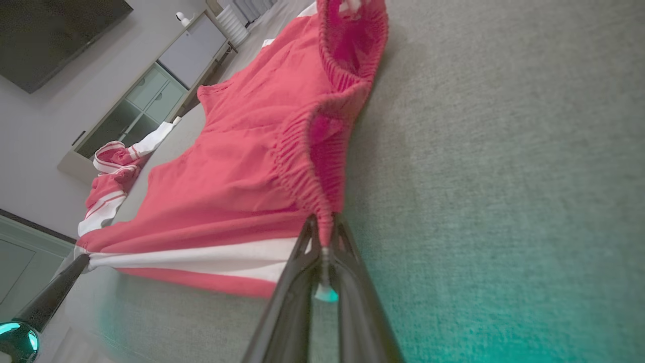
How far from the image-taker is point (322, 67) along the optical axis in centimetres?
17.6

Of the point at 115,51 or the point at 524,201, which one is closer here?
the point at 524,201

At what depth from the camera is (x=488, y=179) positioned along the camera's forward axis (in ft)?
0.319

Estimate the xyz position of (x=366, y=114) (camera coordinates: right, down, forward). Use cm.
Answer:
(2.6, -5.3, 15.0)

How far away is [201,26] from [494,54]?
122.67 inches

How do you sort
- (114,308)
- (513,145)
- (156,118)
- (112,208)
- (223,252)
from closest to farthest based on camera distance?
(513,145), (223,252), (114,308), (112,208), (156,118)

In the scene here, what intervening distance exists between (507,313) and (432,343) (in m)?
0.027

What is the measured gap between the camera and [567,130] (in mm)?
88

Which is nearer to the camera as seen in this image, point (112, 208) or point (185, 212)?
point (185, 212)

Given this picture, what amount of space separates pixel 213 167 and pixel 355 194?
0.146 m

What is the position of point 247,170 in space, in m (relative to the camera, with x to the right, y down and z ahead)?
(-0.052, -0.022, 0.172)

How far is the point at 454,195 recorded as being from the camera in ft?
0.336

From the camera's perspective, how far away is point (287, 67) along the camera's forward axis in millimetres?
214

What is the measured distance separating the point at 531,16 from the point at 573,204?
9.9 cm

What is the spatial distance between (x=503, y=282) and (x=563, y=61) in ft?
0.309

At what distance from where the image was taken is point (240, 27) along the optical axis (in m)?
2.887

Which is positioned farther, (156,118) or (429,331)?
(156,118)

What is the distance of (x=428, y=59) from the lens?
14.0cm

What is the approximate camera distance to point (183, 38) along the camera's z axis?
2.214m

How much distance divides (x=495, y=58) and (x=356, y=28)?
0.094m

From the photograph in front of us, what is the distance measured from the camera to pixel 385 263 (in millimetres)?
109

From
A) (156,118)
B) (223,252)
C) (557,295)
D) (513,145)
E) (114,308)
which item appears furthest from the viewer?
(156,118)

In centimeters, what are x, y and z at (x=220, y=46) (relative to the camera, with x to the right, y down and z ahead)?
(-108.3, -164.5, 258.4)
